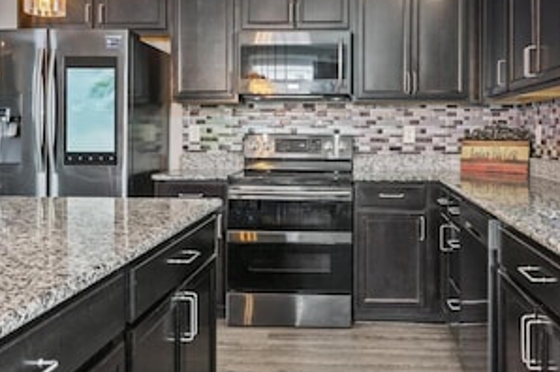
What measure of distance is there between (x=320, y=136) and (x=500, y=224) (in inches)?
84.9

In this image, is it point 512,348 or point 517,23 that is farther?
point 517,23

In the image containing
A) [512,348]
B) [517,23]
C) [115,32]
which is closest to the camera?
[512,348]

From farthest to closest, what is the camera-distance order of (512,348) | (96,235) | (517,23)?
1. (517,23)
2. (512,348)
3. (96,235)

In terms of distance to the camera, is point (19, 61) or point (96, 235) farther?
point (19, 61)

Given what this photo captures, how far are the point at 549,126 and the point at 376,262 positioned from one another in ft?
4.13

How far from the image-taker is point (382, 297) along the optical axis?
12.0ft

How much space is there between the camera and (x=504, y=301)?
209 cm

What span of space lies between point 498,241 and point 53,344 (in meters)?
1.54

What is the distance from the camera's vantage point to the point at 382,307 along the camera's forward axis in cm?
366

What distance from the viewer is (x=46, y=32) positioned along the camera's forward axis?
347 centimetres

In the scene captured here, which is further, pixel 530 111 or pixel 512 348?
pixel 530 111

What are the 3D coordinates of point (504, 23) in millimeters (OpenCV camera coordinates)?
(1192, -861, 3163)

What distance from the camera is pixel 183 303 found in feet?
6.22

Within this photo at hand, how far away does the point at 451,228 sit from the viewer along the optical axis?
3122mm

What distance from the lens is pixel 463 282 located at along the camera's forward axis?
9.07 feet

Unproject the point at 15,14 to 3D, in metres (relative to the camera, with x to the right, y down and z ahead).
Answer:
(-1.64, -1.09, 4.10)

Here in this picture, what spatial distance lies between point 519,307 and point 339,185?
72.2 inches

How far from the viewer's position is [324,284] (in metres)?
3.63

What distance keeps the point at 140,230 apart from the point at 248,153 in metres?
2.55

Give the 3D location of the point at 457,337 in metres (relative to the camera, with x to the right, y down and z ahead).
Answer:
(0.87, 0.74, 2.99)

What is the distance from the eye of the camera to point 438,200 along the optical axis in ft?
11.4

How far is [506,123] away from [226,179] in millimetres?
1864
